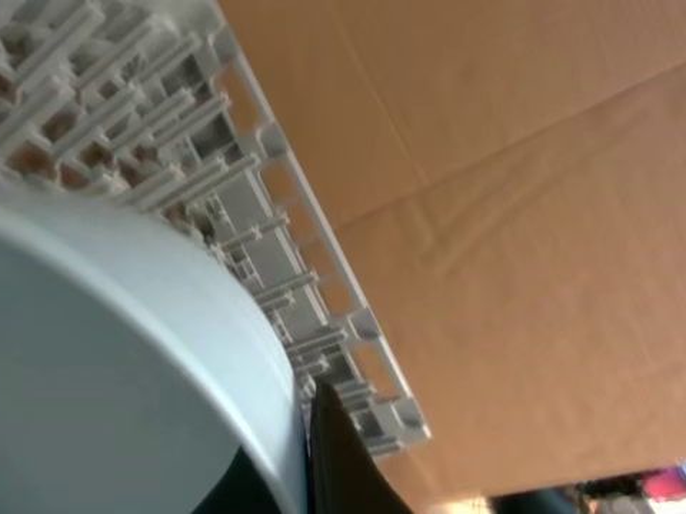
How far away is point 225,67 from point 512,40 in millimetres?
279

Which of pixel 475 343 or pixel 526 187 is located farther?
pixel 475 343

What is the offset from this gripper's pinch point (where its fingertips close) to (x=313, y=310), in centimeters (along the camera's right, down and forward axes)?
(-1.8, 1.6, 34.4)

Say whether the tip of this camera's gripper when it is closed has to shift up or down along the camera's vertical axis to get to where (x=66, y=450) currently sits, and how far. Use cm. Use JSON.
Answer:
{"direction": "down", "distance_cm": 2.3}

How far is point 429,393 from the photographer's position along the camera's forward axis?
0.609 m

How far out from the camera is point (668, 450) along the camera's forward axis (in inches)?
22.13

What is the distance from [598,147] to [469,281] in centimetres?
18.6

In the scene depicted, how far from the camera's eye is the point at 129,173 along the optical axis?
1.119ft

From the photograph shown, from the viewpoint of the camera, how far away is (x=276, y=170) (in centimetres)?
42.3

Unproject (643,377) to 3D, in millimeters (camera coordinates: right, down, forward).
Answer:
(325, 132, 539)

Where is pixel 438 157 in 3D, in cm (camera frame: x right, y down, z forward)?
(10.2, -10.8, 51.8)

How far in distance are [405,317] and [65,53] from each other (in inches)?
17.65

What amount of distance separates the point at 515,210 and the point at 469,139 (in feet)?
0.298

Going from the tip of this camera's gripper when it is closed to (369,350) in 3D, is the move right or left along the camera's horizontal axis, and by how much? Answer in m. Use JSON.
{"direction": "right", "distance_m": 0.034}

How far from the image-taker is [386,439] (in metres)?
0.447

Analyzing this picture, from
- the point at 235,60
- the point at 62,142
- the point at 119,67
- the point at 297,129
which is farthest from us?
the point at 297,129

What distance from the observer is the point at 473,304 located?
0.559 metres

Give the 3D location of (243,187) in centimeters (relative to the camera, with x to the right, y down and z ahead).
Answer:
(-9.2, -6.4, 42.0)

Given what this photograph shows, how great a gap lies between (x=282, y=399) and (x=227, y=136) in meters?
0.366

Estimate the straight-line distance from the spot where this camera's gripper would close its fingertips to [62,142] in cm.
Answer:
27.3

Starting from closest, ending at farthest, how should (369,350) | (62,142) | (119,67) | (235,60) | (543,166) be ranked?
1. (62,142)
2. (119,67)
3. (235,60)
4. (369,350)
5. (543,166)

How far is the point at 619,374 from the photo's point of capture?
545mm

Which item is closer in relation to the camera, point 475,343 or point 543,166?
point 543,166

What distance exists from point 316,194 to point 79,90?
296 millimetres

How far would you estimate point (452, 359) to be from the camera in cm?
58.7

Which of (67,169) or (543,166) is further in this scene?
(543,166)

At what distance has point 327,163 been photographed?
549mm
